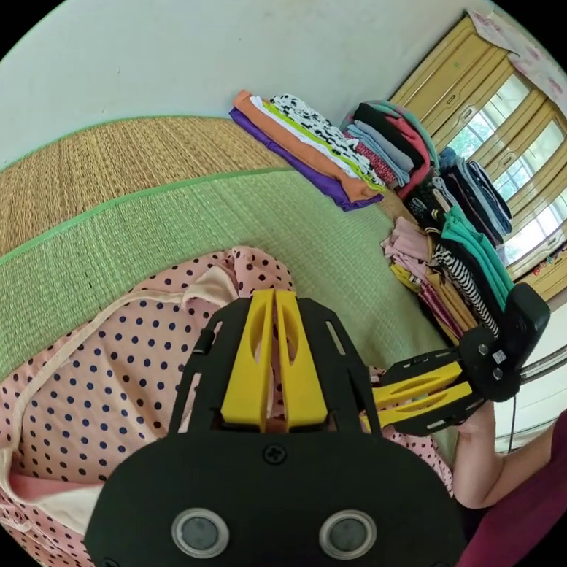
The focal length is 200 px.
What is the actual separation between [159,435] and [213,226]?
28.9cm

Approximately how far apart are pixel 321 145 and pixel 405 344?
537 mm

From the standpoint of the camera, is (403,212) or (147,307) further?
(403,212)

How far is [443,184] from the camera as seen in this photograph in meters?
0.845

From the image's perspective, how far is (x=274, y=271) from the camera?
26.0cm

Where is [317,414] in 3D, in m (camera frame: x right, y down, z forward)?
(0.012, 0.044, 0.059)

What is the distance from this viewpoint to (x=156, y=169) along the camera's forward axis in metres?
0.311

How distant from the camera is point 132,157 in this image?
0.968 feet

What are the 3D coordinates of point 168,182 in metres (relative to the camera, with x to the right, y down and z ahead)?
(-0.203, -0.187, 0.312)

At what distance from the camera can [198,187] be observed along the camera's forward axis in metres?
0.333

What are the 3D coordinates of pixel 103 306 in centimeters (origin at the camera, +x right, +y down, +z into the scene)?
(-20.2, 2.1, 17.6)

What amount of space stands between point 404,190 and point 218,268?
126.1 cm

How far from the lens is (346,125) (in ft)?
3.287

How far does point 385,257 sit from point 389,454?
0.571 meters

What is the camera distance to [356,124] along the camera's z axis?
95.6 centimetres

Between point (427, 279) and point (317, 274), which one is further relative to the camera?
point (427, 279)

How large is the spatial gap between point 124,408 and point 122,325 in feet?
0.282

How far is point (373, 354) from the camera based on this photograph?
0.334 metres

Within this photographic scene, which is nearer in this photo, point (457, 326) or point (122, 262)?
point (122, 262)

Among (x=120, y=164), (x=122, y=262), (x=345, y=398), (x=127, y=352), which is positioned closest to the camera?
(x=345, y=398)

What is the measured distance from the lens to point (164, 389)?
0.166 meters

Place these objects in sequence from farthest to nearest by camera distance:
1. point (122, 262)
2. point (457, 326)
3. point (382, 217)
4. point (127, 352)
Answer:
point (382, 217)
point (457, 326)
point (122, 262)
point (127, 352)

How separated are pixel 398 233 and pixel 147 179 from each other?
0.703m
